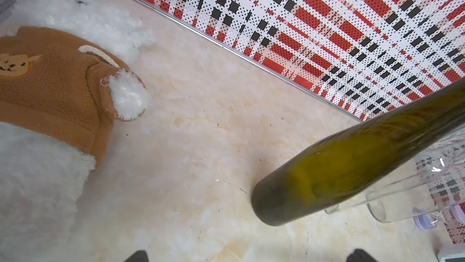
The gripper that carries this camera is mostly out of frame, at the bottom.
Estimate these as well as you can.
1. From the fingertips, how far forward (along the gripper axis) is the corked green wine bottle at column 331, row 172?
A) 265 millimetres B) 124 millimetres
B
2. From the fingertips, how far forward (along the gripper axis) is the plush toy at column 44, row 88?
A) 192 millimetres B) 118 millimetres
B
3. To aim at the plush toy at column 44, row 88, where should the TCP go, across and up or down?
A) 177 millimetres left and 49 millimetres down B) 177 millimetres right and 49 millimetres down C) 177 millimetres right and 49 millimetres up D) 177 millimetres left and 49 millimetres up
D
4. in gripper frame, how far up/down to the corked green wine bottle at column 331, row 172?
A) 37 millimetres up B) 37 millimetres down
B
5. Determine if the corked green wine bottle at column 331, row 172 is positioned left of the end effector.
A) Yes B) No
B
